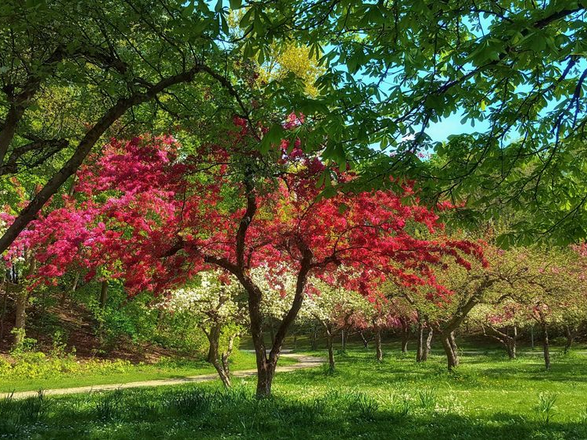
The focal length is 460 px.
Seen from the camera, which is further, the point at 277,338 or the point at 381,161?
the point at 277,338

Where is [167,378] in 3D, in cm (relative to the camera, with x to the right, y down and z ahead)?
(-537, 676, 1921)

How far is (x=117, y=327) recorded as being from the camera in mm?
22601

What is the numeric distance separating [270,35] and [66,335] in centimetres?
2337

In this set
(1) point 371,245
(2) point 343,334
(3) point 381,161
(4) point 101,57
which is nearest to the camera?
(3) point 381,161

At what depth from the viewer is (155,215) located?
12.5 metres

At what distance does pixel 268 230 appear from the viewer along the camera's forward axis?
31.6 feet

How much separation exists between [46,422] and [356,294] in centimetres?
1642

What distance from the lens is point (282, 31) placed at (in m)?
4.27

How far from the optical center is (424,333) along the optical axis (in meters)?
29.7

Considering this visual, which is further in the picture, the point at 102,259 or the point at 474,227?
the point at 102,259

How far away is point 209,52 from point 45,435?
5396 millimetres

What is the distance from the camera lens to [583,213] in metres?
6.75

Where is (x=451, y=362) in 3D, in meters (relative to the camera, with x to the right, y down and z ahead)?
(5.99, 5.42, 17.78)

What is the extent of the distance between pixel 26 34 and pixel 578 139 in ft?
24.6

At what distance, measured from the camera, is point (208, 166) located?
8.75 m

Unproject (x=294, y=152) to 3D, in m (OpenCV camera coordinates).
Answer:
(0.01, -1.28, 8.61)

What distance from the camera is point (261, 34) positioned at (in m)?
3.34

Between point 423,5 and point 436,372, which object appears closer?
point 423,5

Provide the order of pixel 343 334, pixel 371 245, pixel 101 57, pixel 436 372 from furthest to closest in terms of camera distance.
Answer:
pixel 343 334, pixel 436 372, pixel 371 245, pixel 101 57

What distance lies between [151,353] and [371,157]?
23188 mm

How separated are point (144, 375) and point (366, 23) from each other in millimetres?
19094

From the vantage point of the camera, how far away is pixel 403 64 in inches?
186
